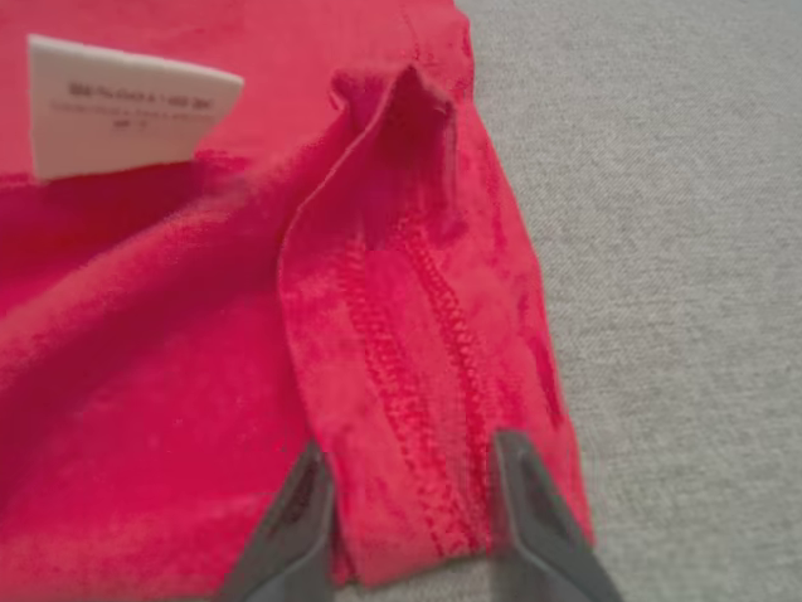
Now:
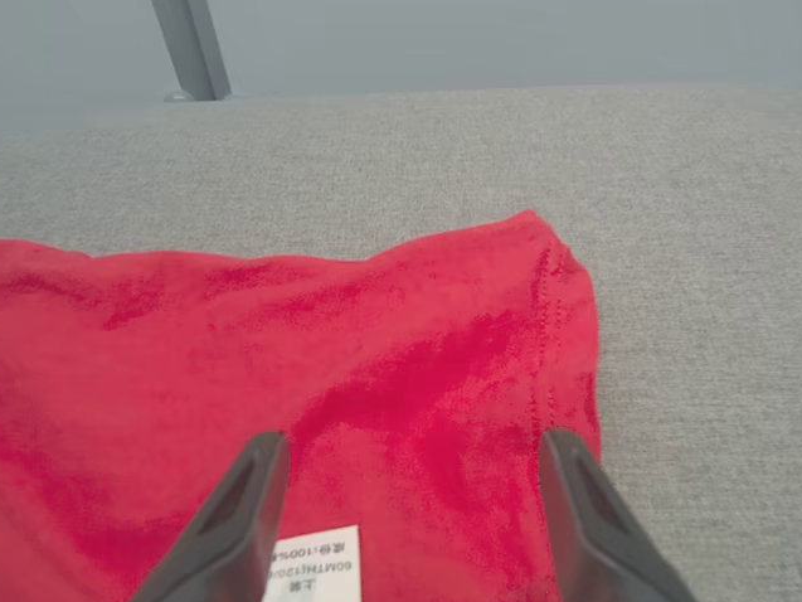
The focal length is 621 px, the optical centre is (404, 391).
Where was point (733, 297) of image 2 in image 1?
[658, 167]
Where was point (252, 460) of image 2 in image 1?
on the gripper
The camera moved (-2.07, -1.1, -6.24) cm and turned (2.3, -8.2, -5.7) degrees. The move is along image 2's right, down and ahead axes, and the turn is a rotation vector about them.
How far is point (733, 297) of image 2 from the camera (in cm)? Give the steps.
In image 1: (658, 167)
Lens distortion: small
Without the rotation = (658, 167) rotated by (-2.3, 8.2, 5.7) degrees = (786, 211)
Disparity in y = 211 - 297 = -86 px
Pixels from centre = 211 - 391 = -180 px
Depth = (focal length × move down - pixels from centre × move ahead) / disparity = (621 × (-1.1) - (-180) × (-6.24)) / (-86) = (-683.1 - 1123.2) / (-86) = -1806.3 / (-86) = 21.0 cm
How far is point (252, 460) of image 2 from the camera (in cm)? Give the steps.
In image 1: it moves with the camera, so can't triangulate
Estimated depth ≈ 9.5 cm
